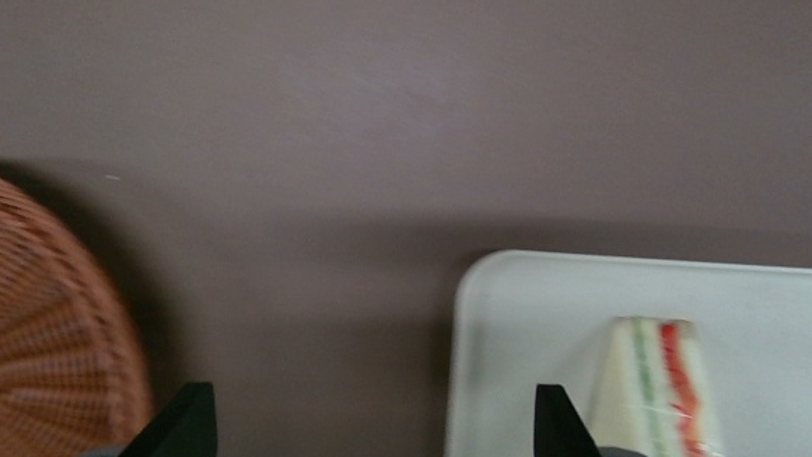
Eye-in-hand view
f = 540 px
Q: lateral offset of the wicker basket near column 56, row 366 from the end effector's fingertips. Roughly 8.3 inches to the left for the wicker basket near column 56, row 366.
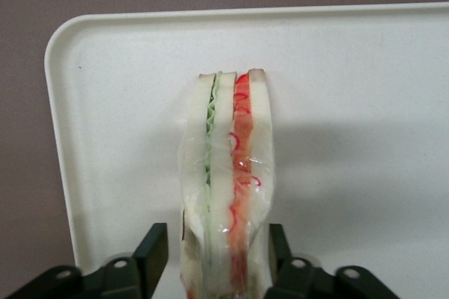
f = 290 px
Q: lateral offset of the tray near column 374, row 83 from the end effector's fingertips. Roughly 4.3 inches to the right for the tray near column 374, row 83.
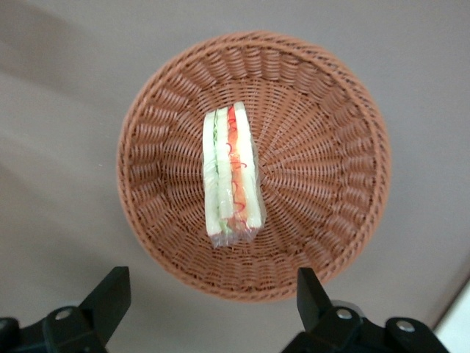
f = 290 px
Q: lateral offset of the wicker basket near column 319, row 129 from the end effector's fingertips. Roughly 4.3 inches to the right for the wicker basket near column 319, row 129.
